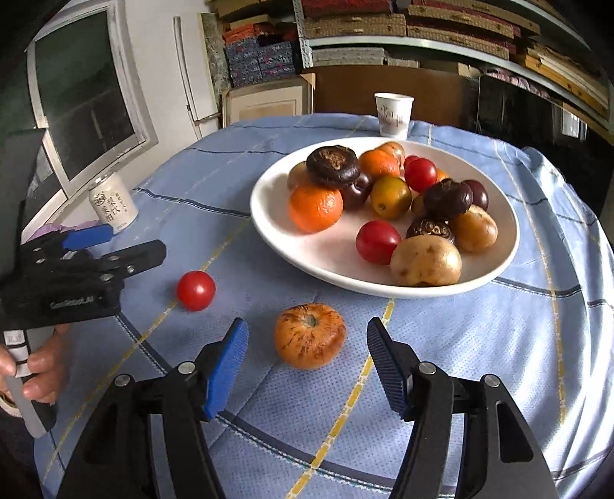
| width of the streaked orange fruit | 3.9 centimeters |
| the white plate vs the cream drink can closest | The white plate |
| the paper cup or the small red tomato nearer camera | The small red tomato |
